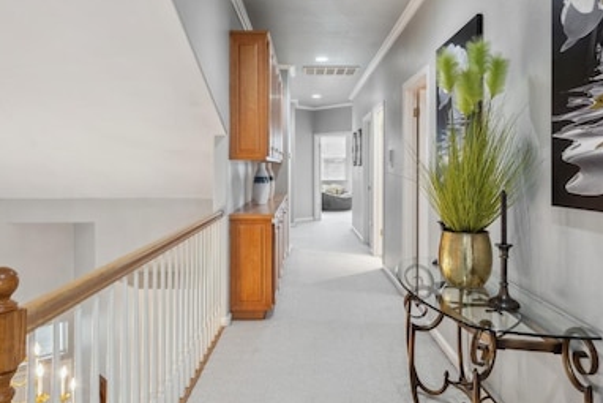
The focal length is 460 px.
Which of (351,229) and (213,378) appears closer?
(213,378)

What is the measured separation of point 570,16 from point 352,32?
350 centimetres

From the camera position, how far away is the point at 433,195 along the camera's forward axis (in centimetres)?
201

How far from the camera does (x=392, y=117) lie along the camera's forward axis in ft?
16.6

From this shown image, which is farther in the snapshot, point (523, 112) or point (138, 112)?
point (138, 112)

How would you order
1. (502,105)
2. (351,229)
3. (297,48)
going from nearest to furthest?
(502,105), (297,48), (351,229)

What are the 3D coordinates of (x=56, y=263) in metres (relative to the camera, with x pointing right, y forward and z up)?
(-2.88, 5.42, -0.71)

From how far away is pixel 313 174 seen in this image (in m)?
10.4

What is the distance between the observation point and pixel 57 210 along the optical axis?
191 inches

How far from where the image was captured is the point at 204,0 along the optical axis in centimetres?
278

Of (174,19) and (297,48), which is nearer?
(174,19)

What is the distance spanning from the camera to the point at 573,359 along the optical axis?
1.59m

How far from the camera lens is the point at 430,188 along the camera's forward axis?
2262mm

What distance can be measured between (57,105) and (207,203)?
6.66ft

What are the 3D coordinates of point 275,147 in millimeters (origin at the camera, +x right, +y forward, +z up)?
(-264, 4603, 555)

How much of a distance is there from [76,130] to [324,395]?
2.49 metres

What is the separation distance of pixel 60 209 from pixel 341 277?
3100mm

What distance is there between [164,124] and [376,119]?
348 centimetres

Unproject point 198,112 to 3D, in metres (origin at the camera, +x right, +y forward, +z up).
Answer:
(-0.73, 3.21, 0.63)

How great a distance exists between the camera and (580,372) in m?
1.54

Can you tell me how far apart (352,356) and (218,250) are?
118cm

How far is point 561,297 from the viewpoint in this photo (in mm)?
1750

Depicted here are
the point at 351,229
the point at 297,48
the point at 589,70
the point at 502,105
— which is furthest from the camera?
the point at 351,229
